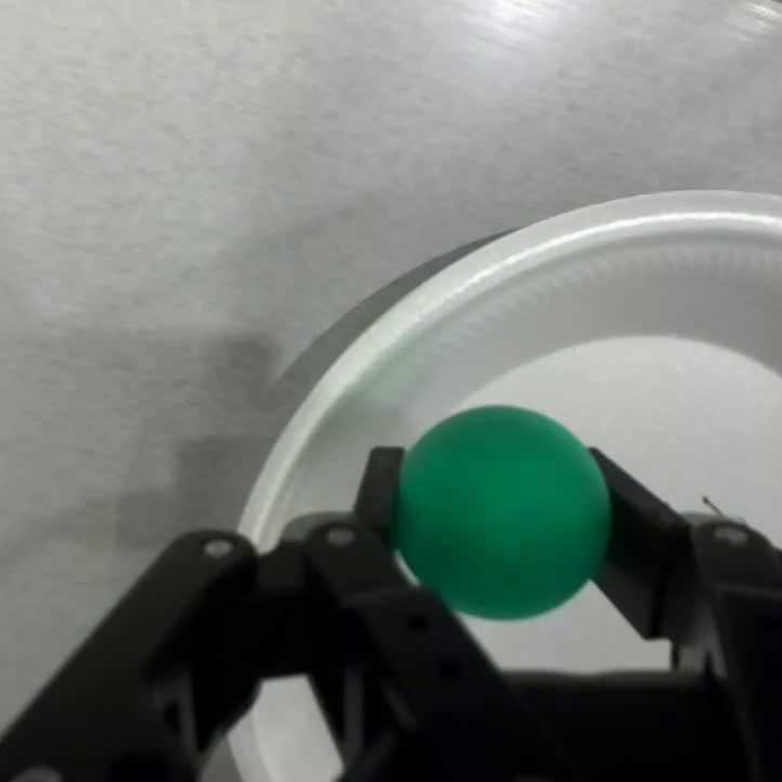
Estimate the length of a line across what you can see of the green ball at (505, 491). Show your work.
Actual size ≈ 4.2 cm
Edge pixels: (489, 616), (517, 409)
Apparent size = √((517 - 489)² + (616 - 409)²) = 209 px
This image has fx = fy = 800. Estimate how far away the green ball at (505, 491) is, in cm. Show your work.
Distance from the camera = focal length × actual size / apparent size = 800 × 4.2 / 209 = 16.1 cm
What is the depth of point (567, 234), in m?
0.180
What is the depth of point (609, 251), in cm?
18.5
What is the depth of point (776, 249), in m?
0.188
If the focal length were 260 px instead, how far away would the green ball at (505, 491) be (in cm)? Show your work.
Distance from the camera = focal length × actual size / apparent size = 260 × 4.2 / 209 = 5.2 cm
